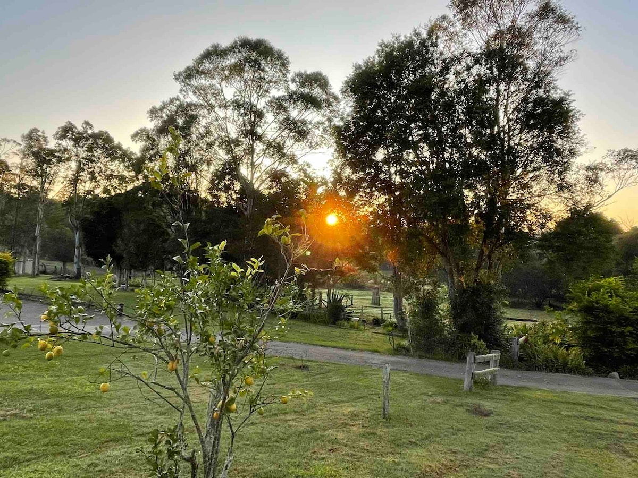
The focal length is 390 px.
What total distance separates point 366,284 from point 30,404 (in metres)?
50.0

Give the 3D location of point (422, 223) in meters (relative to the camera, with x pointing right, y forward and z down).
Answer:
(3.81, 14.19, -0.56)

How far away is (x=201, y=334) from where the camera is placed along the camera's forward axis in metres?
2.36

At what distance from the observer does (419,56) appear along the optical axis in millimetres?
14133

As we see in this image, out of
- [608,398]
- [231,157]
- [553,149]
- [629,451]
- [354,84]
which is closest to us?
[629,451]

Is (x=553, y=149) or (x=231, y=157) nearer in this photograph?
(x=553, y=149)

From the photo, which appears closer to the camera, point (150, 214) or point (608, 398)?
point (608, 398)

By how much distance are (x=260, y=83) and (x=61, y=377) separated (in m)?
20.1

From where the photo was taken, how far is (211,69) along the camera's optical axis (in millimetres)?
23109

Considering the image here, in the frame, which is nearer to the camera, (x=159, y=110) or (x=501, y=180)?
(x=501, y=180)

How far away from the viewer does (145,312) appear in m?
2.42

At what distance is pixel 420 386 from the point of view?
28.1 ft

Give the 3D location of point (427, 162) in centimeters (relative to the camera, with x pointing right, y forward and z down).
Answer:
(390, 1394, -277)

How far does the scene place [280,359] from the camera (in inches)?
406

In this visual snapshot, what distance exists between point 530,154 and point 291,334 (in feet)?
35.5

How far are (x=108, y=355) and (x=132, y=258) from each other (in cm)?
1924

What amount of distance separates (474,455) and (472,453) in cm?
6

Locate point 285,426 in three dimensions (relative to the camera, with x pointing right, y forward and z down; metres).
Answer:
(-0.49, 5.70, 2.76)

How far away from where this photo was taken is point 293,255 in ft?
8.26

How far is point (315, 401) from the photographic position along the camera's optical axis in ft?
23.0

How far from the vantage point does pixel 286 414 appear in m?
6.22

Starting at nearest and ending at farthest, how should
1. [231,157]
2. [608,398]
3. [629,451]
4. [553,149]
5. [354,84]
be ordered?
[629,451] → [608,398] → [553,149] → [354,84] → [231,157]

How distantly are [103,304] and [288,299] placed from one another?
112 cm
